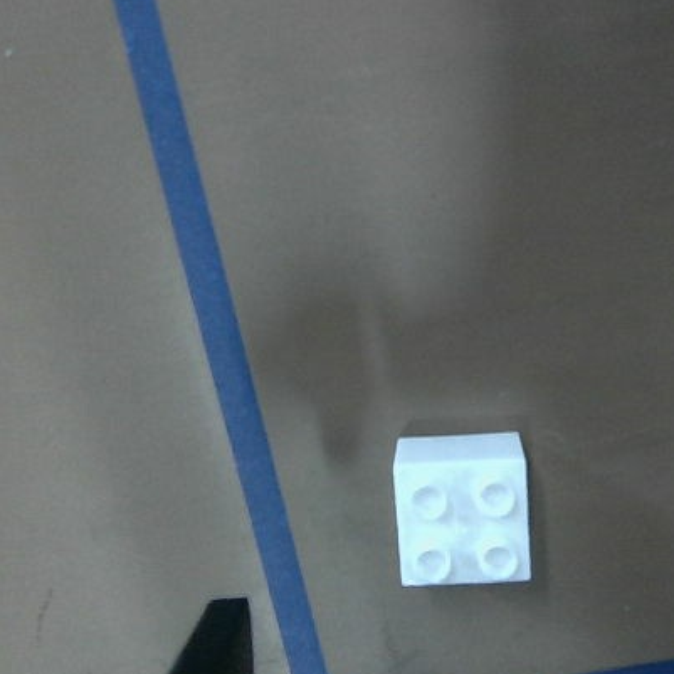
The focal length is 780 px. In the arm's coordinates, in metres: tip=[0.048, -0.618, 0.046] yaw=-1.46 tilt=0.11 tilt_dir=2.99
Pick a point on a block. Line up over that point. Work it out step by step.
Block: at (463, 508)
Where the gripper would land: (487, 539)
Gap right in the image ≈ -0.006 m
Gap up in the image ≈ 0.007 m
Image right, in the arm's axes = (cos(yaw), sin(yaw)) = (cos(-1.46), sin(-1.46)) = (0.111, -0.994)
Image up, in the arm's axes = (-sin(yaw), cos(yaw)) = (0.994, 0.111)
Move = gap right · image right + gap up · image up = -0.006 · (0.111, -0.994) + 0.007 · (0.994, 0.111) = (0.006, 0.007) m
Goal = tip + move = (0.048, -0.618) + (0.006, 0.007) = (0.054, -0.611) m
Distance to move = √(0.006² + 0.007²) = 0.009 m
Lined up before moving (within 0.02 m)? 0.009 < 0.02, so yes
